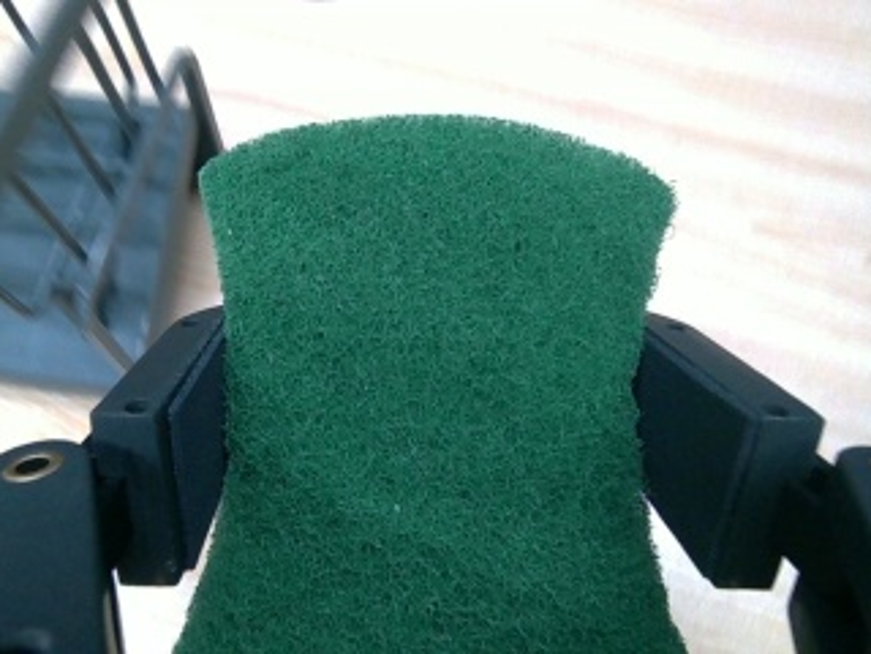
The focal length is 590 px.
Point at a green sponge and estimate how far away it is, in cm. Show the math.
Pixel: (436, 238)
Edges: (231, 385), (631, 383)
Apparent size = √((631 − 231)² + (385 − 383)²) = 400 px
Real size ≈ 5.8 cm
Depth = focal length × real size / apparent size = 590 × 5.8 / 400 = 8.6 cm
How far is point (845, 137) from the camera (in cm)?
23.4
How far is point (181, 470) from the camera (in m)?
0.071
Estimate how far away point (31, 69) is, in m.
0.109
